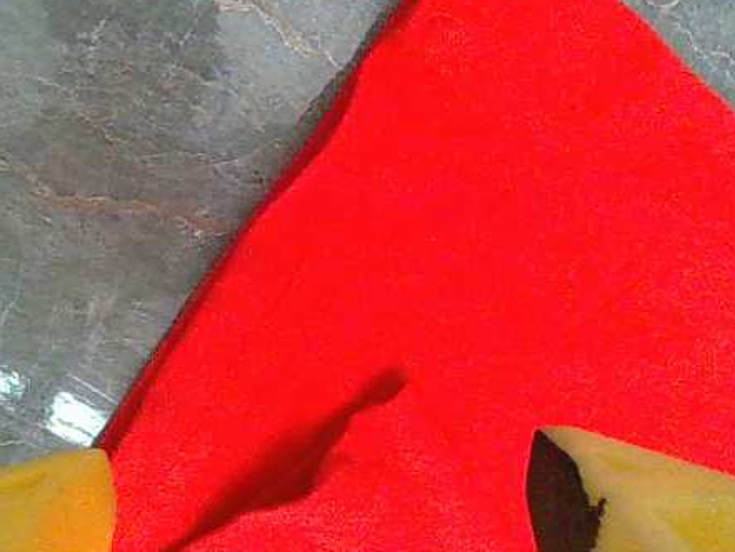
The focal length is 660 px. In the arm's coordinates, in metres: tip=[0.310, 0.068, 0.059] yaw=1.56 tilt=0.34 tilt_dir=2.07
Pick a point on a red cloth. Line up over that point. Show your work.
Red cloth: pixel (527, 230)
Spot straight below the gripper: (254, 327)
Offset right in the image ≈ 0.063 m
Offset up in the image ≈ 0.015 m
Image right, in the arm's axes = (cos(yaw), sin(yaw)) = (cos(1.56), sin(1.56)) = (0.011, 1.000)
Image up, in the arm's axes = (-sin(yaw), cos(yaw)) = (-1.000, 0.011)
Move = offset right * image right + offset up * image up = 0.063 * (0.011, 1.000) + 0.015 * (-1.000, 0.011) = (-0.014, 0.063) m
New position = tip + move = (0.310, 0.068) + (-0.014, 0.063) = (0.296, 0.131) m
Distance to move = sqrt((-0.014)^2 + 0.063^2) = 0.065 m
Lined up before moving (within 0.02 m)? 0.065 >= 0.02, so no
